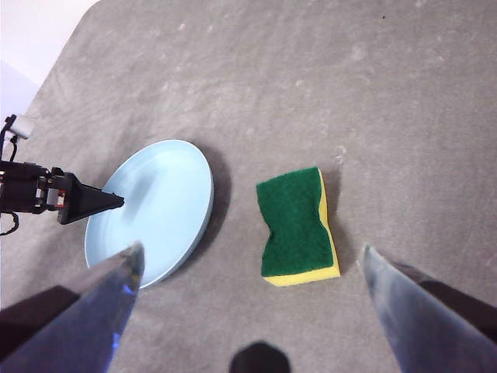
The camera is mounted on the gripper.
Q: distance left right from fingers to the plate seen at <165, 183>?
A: 12.1cm to the left
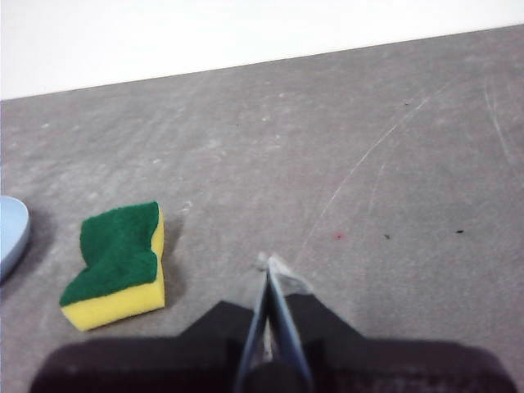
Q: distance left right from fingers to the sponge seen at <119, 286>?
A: 10.3cm to the left
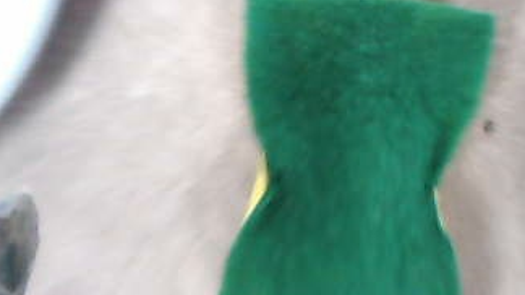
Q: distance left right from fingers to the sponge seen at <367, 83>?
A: 1.9cm to the right
